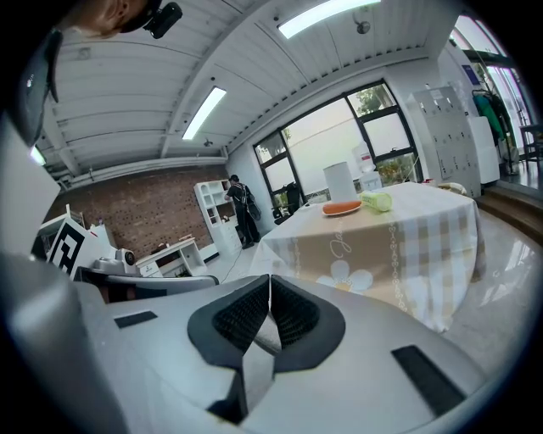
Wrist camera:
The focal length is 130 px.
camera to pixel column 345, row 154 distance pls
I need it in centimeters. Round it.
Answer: 228cm
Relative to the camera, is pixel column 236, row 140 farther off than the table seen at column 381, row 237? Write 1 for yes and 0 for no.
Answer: 1
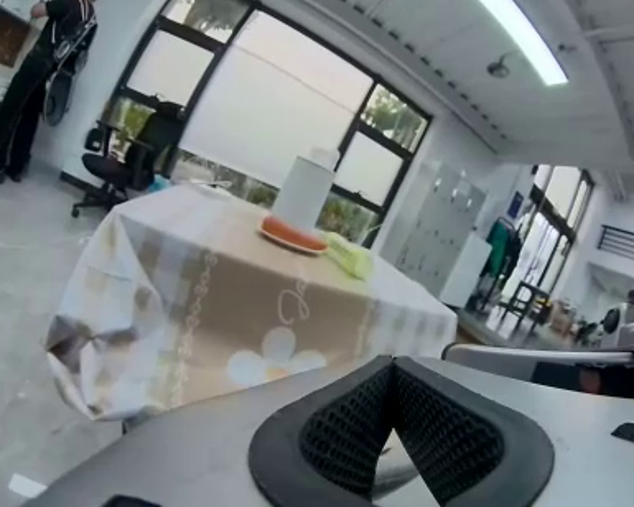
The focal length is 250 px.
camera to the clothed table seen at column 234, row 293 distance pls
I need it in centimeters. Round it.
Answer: 42cm
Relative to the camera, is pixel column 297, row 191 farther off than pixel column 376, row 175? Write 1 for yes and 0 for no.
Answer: 0
